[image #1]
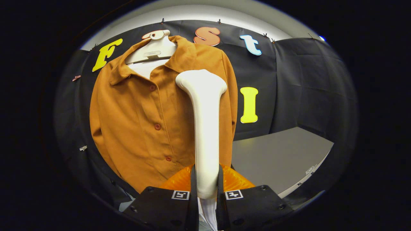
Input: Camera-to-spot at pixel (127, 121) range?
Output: Looks like 19.4 cm.
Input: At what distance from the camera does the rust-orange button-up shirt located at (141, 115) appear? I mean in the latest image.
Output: It's about 20.3 cm away.
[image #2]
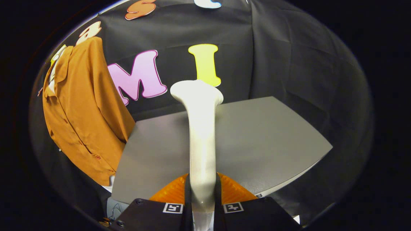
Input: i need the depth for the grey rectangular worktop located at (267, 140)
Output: About 23.2 cm.
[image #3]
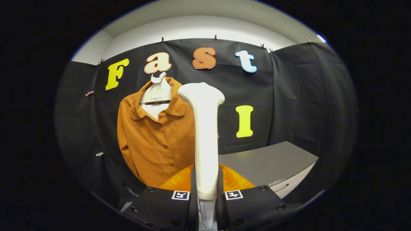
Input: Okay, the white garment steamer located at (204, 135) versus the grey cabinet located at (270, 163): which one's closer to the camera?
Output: Closer: the white garment steamer
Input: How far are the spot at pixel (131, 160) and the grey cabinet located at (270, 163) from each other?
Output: 62.6 cm
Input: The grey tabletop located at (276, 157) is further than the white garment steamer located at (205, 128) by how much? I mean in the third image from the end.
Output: Approximately 14.7 cm.
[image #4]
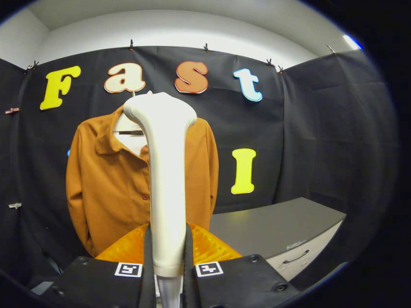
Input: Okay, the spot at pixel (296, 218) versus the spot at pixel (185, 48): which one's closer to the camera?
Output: The spot at pixel (296, 218) is closer.
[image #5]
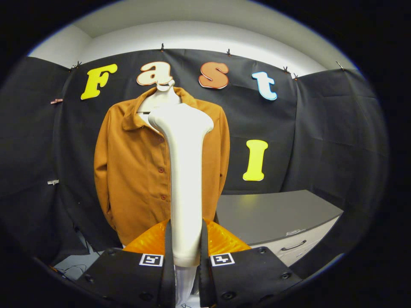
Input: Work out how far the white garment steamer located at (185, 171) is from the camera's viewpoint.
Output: Maybe 12.0 cm.
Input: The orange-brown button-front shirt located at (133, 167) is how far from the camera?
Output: The depth is 38.1 cm.
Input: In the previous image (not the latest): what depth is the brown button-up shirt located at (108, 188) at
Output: Close to 35.0 cm.
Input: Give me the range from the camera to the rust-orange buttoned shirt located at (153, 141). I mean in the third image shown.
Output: Looks like 36.2 cm.
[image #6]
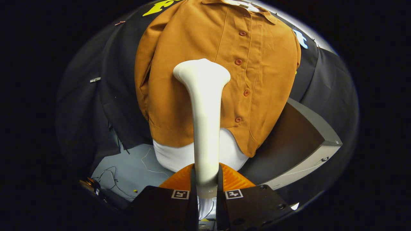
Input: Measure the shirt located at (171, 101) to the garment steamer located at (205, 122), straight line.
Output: Straight line: 15.1 cm.
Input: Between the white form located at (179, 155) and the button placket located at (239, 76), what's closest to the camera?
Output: It looks like the button placket is nearer.
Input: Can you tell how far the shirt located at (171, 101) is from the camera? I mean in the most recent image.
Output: It's roughly 23.4 cm from the lens.
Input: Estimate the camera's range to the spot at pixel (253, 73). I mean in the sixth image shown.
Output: 20.5 cm or so.
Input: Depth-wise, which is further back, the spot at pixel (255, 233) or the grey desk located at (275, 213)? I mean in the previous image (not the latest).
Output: The grey desk located at (275, 213) is more distant.
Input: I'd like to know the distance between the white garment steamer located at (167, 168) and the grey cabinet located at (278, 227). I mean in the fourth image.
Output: Roughly 49.8 cm.
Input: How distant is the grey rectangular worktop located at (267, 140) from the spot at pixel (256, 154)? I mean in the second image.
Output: I get 5.3 cm.
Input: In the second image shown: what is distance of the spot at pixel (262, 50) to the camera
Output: 57.5 cm or so.
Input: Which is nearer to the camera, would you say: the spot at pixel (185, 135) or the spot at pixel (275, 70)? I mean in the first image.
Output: The spot at pixel (185, 135) sits closer.
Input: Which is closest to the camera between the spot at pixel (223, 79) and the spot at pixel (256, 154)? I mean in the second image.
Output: The nearer one is the spot at pixel (256, 154).
